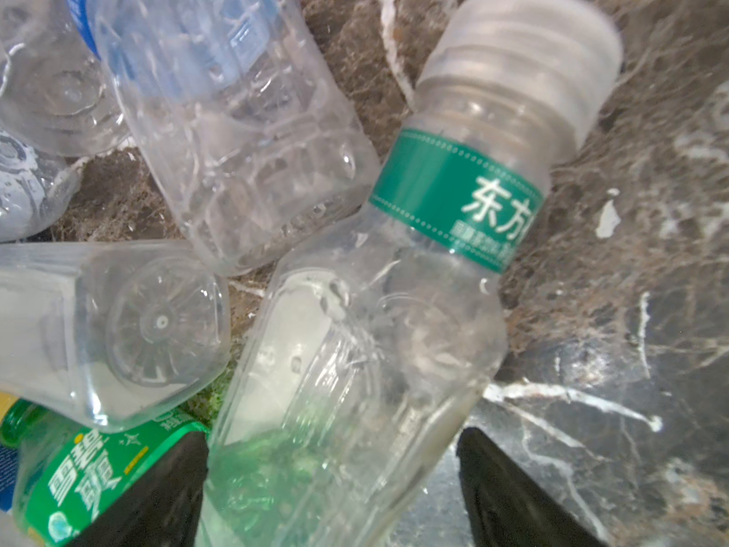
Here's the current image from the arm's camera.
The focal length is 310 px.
1. Tell me the sideways distance I'd have to cover to line up with the green plastic bottle at column 81, row 466. I need it in m. Round it.
Maybe 0.09m to the left.
2. What side-to-side motion aligns the claw with the pale ribbed cap at column 546, row 48? I need it in m. Round it.
Close to 0.04m to the right.
3. How far is it, along the gripper's heading, from the fingertips to the green plastic bottle at column 81, row 466? I need it in m. Round it.
Estimated 0.01m.
